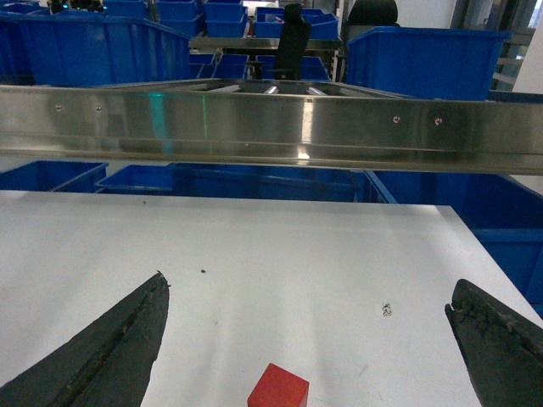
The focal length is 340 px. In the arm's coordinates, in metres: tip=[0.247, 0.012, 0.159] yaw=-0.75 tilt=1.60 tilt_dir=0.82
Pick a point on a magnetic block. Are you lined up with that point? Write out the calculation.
Magnetic block: pixel (280, 389)
Going straight down, the gripper lands: below the picture
Gap right in the picture ≈ -0.006 m
Gap up in the picture ≈ 0.078 m
Picture right, in the arm's axes = (cos(yaw), sin(yaw)) = (cos(-0.75), sin(-0.75)) = (0.732, -0.682)
Picture up, in the arm's axes = (-sin(yaw), cos(yaw)) = (0.682, 0.732)
Move = gap right · picture right + gap up · picture up = -0.006 · (0.732, -0.682) + 0.078 · (0.682, 0.732) = (0.049, 0.061) m
New position = tip + move = (0.247, 0.012) + (0.049, 0.061) = (0.296, 0.073) m
Distance to move = √(0.049² + 0.061²) = 0.078 m
Lined up (within 0.02 m)? 0.078 ≥ 0.02, so no
